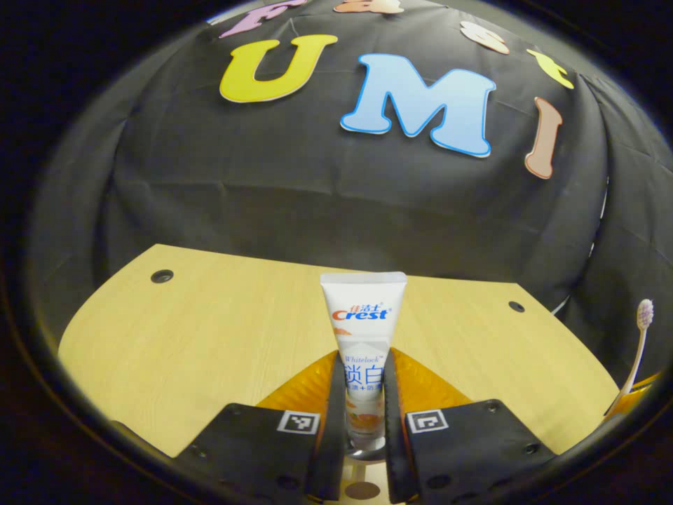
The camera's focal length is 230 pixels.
The estimated depth of the toothpaste near column 364, row 330 from the camera is 10.3 cm.
The camera's distance to the wooden desktop near column 209, row 330 comes out to 27.8 cm.
The photo places the point at column 355, row 400 at a depth of 10.8 cm.
As far as I can tell, the point at column 510, row 320 is 39.1 cm from the camera.
The point at column 228, row 306 and the point at column 360, row 313 differ in depth, and the closer of them is the point at column 360, row 313.
The point at column 303, row 334 has a depth from the camera of 31.3 cm.
